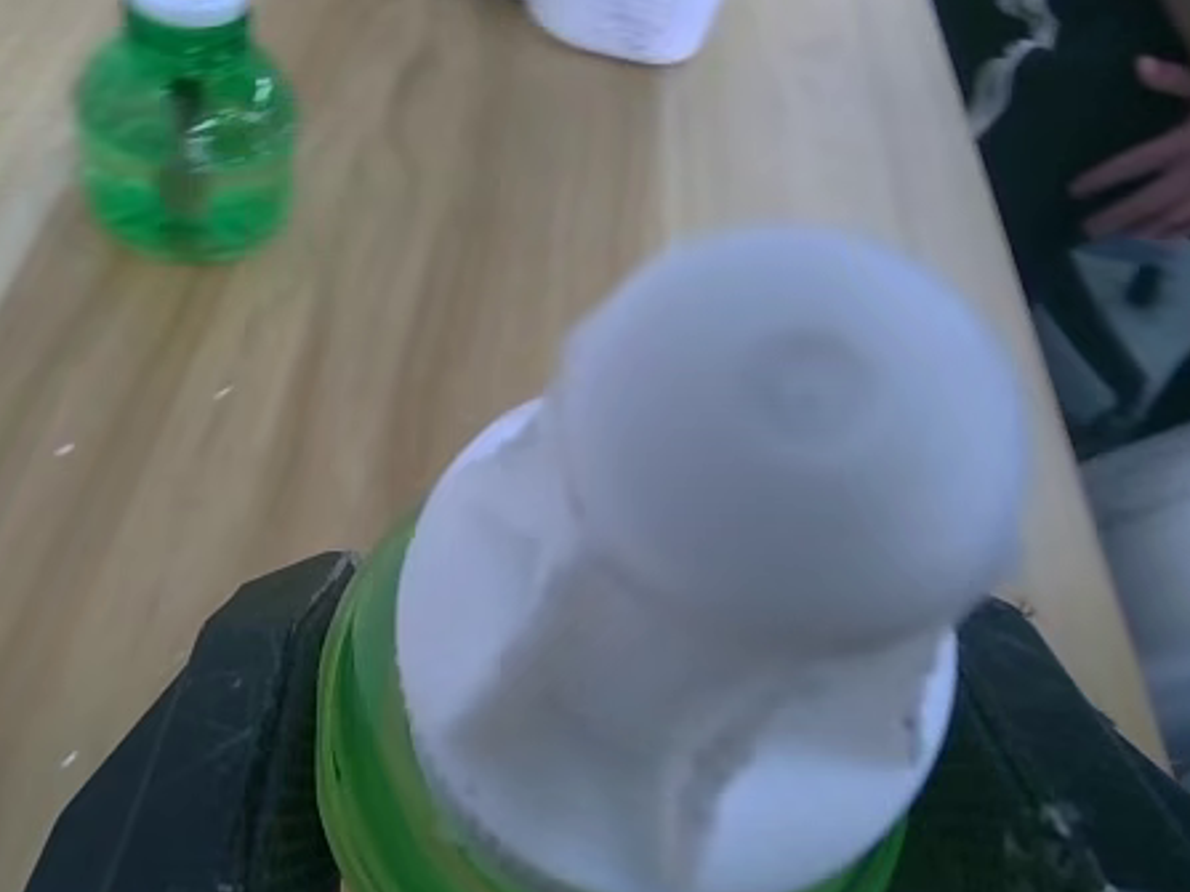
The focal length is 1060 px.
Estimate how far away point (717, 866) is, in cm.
5.9
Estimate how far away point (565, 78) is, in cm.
30.0
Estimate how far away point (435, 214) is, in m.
0.248
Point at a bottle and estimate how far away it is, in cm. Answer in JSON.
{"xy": [185, 107], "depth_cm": 20.3}
